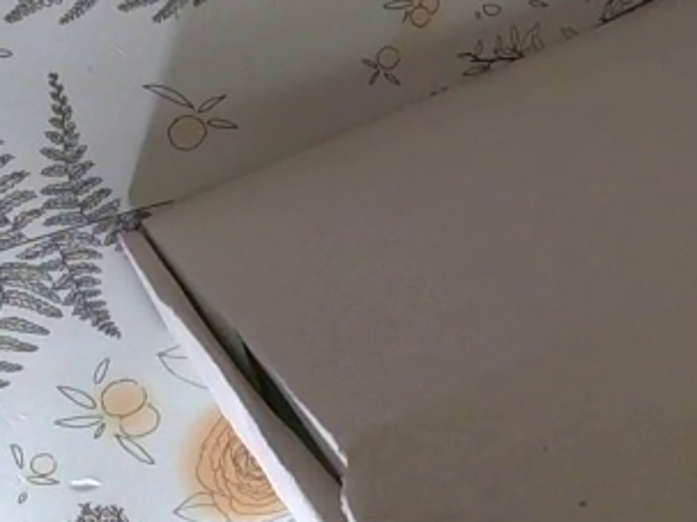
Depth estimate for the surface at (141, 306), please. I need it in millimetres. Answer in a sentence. In this image, the depth of the surface at (141, 306) is roughly 217 millimetres.
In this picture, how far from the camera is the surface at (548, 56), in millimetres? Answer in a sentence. From where the picture was taken, the surface at (548, 56) is about 229 millimetres away.
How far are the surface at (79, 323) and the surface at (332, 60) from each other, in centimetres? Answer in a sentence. The real-world distance between the surface at (79, 323) and the surface at (332, 60) is approximately 8.5 centimetres.
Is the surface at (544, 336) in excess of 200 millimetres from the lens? no
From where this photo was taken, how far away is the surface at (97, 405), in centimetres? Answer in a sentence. The distance from the camera to the surface at (97, 405) is 22.1 centimetres.
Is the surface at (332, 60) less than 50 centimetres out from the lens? yes
